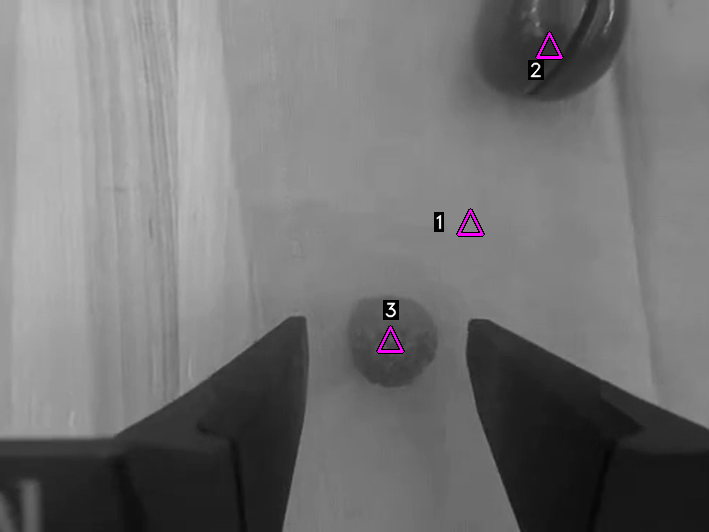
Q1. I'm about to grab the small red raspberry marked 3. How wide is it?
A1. 2.1 centimeters

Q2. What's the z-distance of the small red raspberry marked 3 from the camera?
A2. 10.7 centimeters

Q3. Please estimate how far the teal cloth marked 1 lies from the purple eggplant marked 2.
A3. 4.6 centimeters

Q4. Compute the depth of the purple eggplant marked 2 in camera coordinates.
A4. 10.7 centimeters

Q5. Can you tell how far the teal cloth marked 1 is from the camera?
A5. 13.0 centimeters

